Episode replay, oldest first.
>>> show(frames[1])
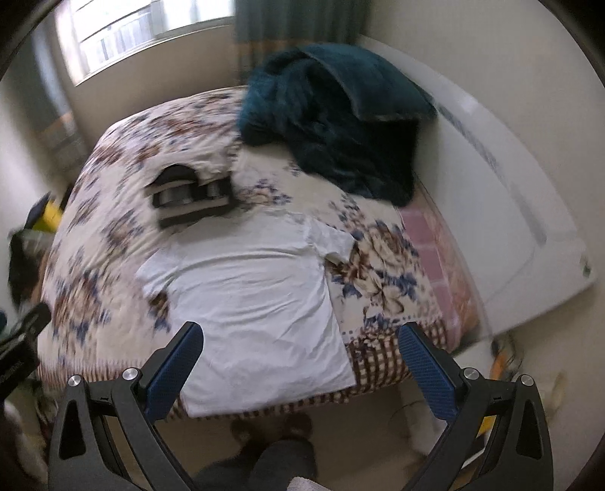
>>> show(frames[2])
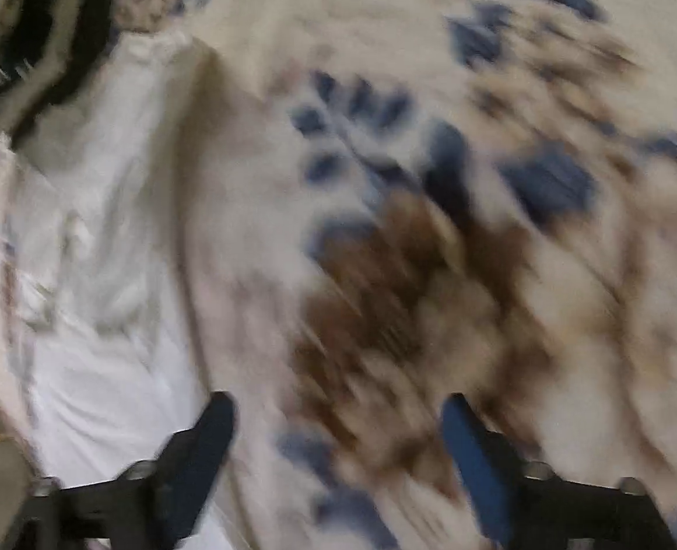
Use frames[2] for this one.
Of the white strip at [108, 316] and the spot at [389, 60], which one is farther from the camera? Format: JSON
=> {"estimate": "white strip at [108, 316]"}
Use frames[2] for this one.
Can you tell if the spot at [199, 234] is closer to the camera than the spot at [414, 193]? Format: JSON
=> {"estimate": false}
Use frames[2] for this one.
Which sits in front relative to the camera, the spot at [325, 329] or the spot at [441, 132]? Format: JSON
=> {"estimate": "spot at [441, 132]"}
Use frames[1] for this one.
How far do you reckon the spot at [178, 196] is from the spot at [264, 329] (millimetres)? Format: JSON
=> {"estimate_mm": 451}
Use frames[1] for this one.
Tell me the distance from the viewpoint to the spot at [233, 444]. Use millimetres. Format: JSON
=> {"estimate_mm": 839}
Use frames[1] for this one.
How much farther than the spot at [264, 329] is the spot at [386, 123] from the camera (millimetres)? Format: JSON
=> {"estimate_mm": 242}
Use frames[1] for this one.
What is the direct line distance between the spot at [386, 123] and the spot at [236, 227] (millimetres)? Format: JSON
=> {"estimate_mm": 704}
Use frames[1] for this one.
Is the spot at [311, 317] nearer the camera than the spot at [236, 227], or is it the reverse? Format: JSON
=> {"estimate": "spot at [311, 317]"}
